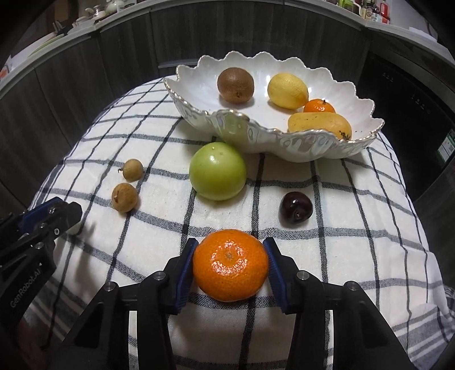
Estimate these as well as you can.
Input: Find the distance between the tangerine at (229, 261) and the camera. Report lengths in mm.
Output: 88 millimeters
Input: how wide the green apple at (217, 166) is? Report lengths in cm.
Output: 4.5 centimeters
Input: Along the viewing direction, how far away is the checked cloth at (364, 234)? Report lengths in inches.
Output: 5.2 inches
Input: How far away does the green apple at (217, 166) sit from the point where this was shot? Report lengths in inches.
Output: 5.0 inches
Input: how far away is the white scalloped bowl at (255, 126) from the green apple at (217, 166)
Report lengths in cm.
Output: 4.0 centimeters
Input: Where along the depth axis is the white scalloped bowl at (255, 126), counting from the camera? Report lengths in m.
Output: 0.113 meters
